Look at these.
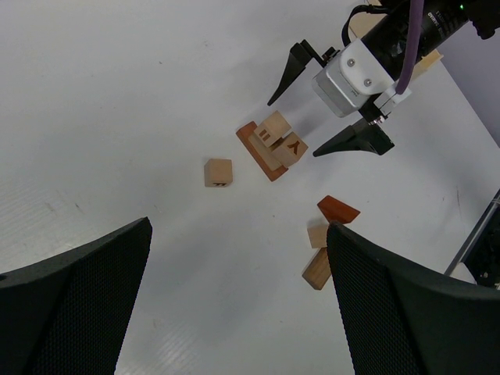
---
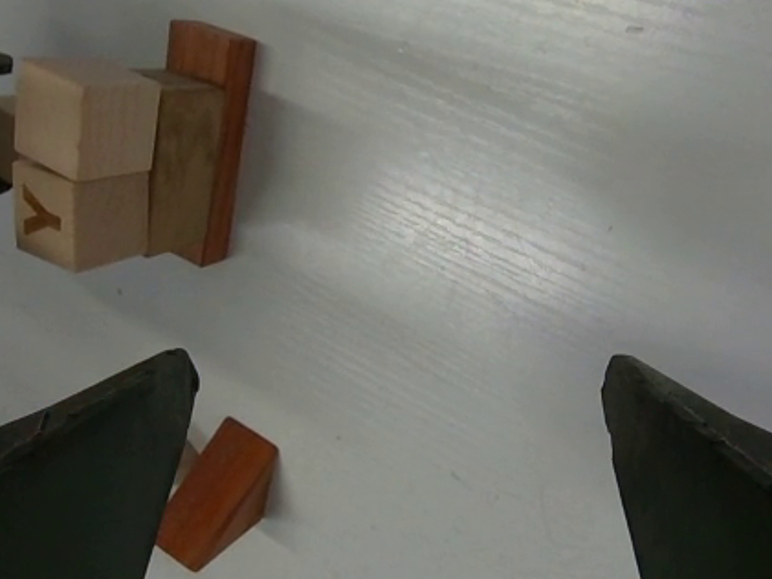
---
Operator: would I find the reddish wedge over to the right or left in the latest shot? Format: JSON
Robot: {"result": "left"}
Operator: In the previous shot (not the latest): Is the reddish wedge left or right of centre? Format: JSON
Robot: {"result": "right"}
